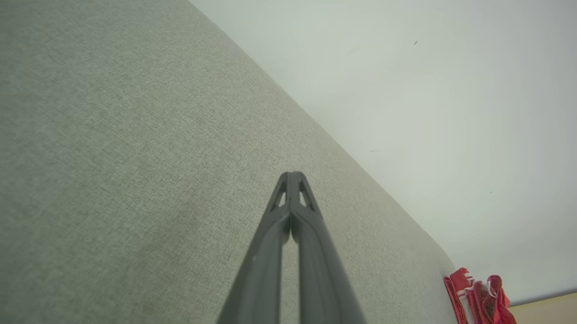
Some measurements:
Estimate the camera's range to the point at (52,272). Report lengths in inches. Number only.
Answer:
3.7
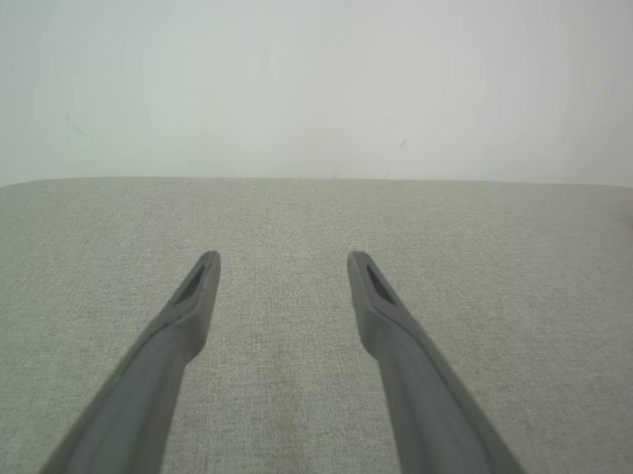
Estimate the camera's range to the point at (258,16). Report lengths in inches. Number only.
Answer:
17.4
